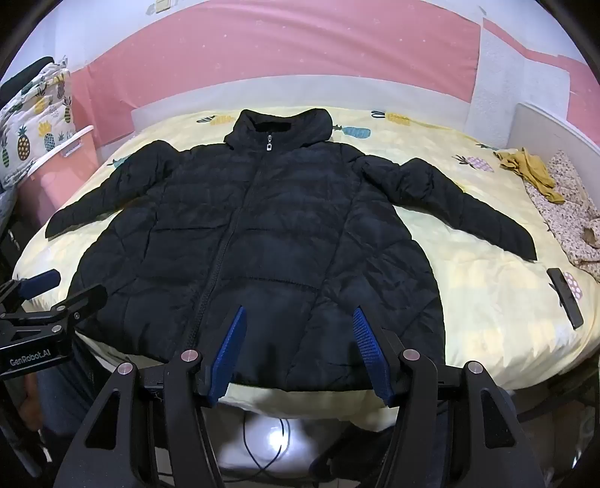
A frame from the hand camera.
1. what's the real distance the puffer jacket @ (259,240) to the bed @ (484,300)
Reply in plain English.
Best guess: 31.3 cm.
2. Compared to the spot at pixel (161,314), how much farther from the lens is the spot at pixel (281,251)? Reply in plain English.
Estimated 6.2 cm.
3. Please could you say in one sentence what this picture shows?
The picture shows a black puffer jacket laid out on a pale yellow patterned bed, with black and blue grippers in front of it.
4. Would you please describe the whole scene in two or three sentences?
A black puffer jacket is spread out on a bed with a pale yellow, pineapple-print sheet, against a pink and white wall. A pink container and pineapple-print fabric are on the left, while a mustard-yellow cloth, a floral fabric and a dark, slim object are on the right. Black grippers with blue pads are visible in the foreground.
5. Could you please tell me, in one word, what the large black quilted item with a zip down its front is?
Jacket
